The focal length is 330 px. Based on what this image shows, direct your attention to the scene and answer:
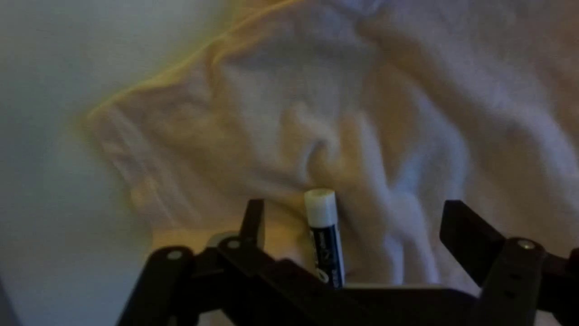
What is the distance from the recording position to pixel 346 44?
0.615 ft

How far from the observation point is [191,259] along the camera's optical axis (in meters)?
0.107

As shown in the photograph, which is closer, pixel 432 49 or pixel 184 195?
pixel 432 49

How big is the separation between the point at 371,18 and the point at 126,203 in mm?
212

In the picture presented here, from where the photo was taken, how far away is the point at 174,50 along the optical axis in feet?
0.685

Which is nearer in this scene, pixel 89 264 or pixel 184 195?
pixel 184 195

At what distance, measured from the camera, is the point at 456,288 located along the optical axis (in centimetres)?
21.5

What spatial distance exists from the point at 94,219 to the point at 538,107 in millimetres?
306

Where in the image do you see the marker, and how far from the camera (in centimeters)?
(326, 249), 21.2 centimeters

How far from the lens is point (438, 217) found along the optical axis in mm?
205

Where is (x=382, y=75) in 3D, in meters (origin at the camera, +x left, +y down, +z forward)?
(-0.053, -0.051, 0.190)

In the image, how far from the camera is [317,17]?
0.597 feet

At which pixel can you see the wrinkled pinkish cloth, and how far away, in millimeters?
(407, 136), 192 millimeters

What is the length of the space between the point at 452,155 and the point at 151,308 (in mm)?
173

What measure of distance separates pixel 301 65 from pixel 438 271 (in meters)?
0.157

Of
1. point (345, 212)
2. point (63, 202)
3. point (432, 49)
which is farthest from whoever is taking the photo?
point (63, 202)

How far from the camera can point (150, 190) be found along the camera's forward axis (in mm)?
240

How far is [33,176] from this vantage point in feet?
0.858

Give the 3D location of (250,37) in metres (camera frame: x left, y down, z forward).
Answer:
(0.024, -0.074, 0.193)
